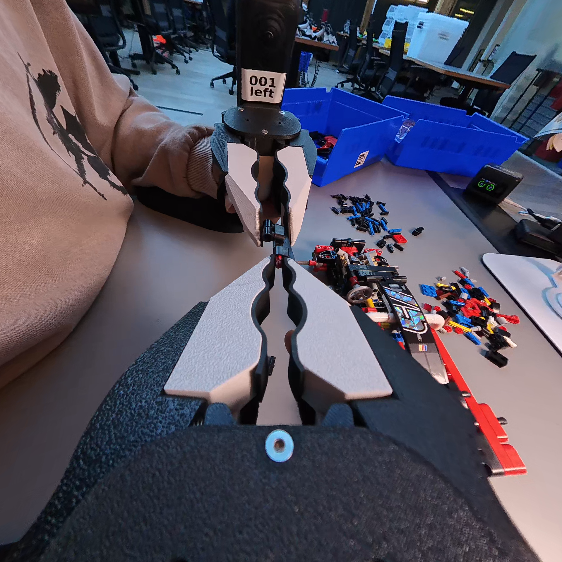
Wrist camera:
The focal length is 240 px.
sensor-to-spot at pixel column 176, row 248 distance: 28.8 cm
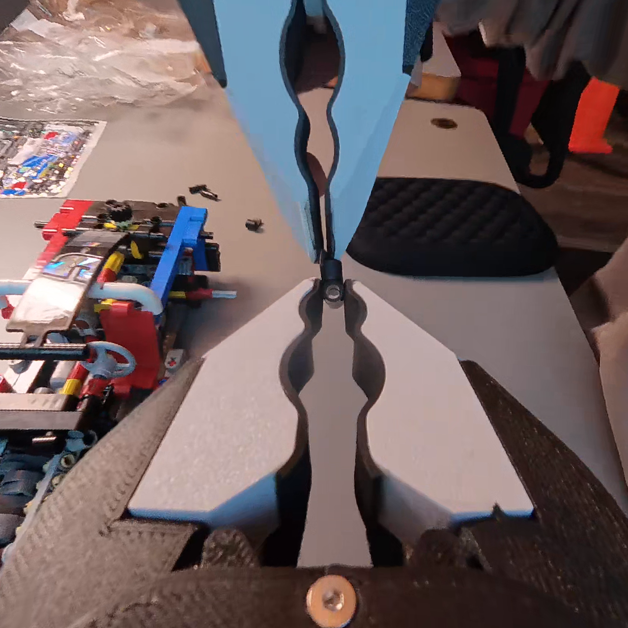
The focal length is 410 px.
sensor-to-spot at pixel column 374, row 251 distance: 31.1 cm
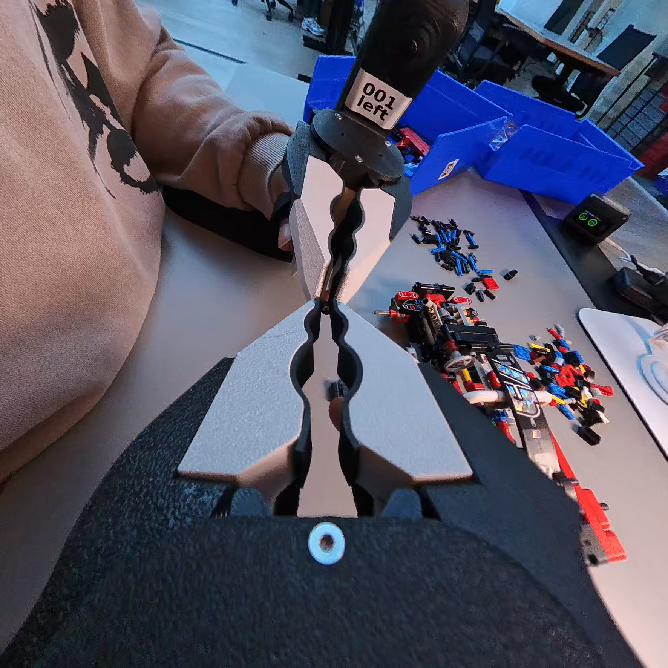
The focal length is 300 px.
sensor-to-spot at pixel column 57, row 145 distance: 15.4 cm
